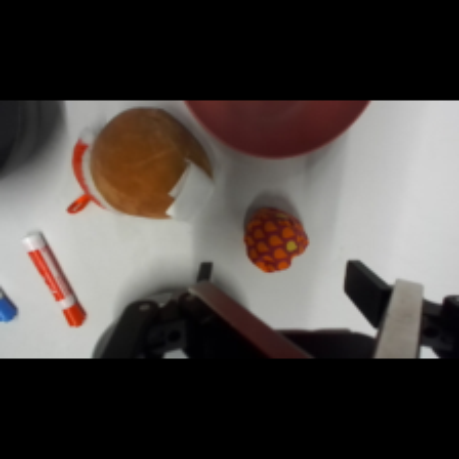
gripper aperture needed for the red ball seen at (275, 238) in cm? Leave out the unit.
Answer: 6
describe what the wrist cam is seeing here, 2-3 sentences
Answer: A white surface seen from above, with the dark gripper parts along the bottom edge. A small red and orange patterned object sits near the middle, with part of a red rounded item above it and a brown-topped object with a red loop to the upper left. A red and white marker lies at the left, and a bit of something blue shows at the left edge.
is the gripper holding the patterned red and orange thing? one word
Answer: No
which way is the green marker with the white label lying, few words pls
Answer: It's red, lying diagonally.
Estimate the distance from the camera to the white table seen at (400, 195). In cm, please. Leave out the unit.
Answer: 28
